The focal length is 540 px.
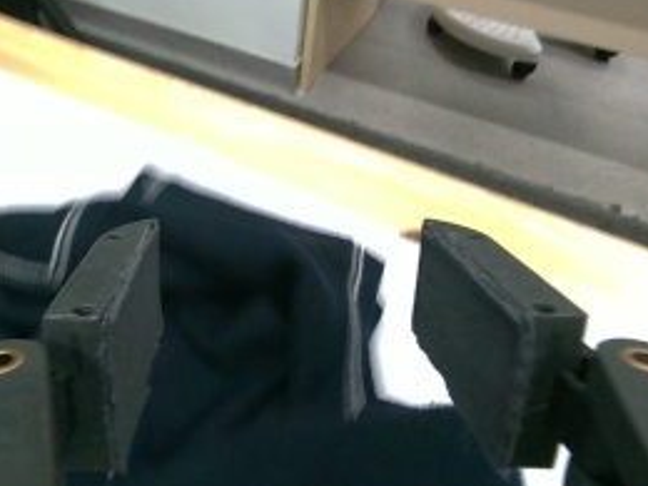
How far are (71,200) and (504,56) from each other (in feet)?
5.401

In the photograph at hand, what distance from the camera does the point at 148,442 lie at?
22.6cm

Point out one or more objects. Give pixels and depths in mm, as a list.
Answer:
- cloth (240,424): 235 mm

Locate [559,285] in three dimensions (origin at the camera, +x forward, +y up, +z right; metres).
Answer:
(0.358, -0.026, 0.142)

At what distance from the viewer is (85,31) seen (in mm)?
1613

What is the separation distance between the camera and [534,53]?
5.486ft

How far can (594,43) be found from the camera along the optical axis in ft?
4.016

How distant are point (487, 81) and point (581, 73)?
0.325 m

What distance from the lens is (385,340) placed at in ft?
0.940

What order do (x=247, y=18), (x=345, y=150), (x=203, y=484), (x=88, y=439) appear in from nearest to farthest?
(x=88, y=439) < (x=203, y=484) < (x=345, y=150) < (x=247, y=18)

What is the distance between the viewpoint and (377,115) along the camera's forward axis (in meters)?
1.512

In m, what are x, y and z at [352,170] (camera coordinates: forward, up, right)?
(0.406, 0.053, 0.020)

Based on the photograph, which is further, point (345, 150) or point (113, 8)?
point (113, 8)

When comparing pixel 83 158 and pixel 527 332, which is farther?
pixel 83 158

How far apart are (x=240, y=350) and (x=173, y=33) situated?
5.078 ft

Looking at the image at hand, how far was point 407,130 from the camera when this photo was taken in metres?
1.481

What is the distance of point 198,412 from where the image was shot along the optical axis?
0.778ft

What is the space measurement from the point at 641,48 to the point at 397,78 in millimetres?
636
